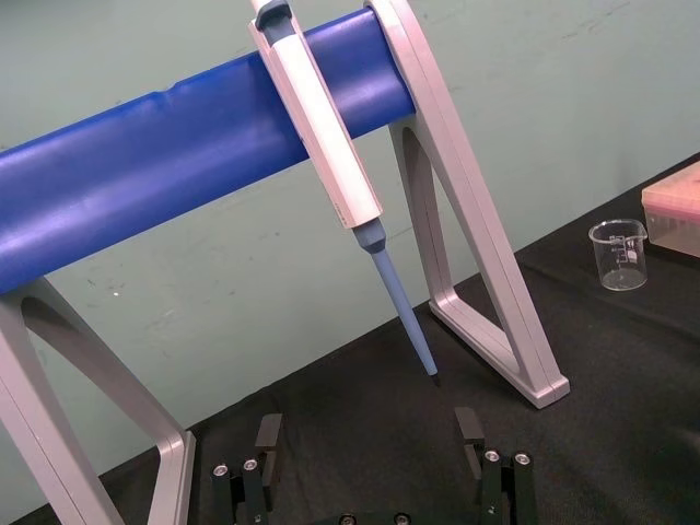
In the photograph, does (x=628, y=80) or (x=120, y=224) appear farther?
(x=628, y=80)

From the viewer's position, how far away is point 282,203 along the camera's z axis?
2.126ft

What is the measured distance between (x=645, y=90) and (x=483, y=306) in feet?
2.147

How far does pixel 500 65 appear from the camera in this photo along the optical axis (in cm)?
68.0

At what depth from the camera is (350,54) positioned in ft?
0.832

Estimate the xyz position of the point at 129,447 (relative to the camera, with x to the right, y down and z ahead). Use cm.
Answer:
(-36.0, 29.8, 69.1)

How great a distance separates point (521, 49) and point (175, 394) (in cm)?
77.5

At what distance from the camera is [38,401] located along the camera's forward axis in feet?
0.798

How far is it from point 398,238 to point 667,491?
0.532 metres

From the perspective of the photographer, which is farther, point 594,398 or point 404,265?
point 404,265

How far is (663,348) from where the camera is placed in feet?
0.890

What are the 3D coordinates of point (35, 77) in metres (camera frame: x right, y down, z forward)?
(-0.391, -0.228, 0.528)

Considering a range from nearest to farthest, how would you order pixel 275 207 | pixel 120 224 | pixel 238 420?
pixel 120 224 < pixel 238 420 < pixel 275 207

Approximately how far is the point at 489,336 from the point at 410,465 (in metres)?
0.117

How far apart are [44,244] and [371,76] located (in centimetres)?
21.2

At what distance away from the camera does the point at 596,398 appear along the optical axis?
0.855 feet

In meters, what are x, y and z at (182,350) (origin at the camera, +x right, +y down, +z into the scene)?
(-0.265, 0.136, 0.669)

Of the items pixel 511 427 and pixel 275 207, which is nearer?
pixel 511 427

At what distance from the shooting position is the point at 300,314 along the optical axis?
0.699m

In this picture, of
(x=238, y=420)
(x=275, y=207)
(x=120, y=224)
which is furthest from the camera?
(x=275, y=207)

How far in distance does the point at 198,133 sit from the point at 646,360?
305 millimetres

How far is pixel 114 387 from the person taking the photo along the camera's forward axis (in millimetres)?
333

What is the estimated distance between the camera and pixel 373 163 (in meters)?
0.678
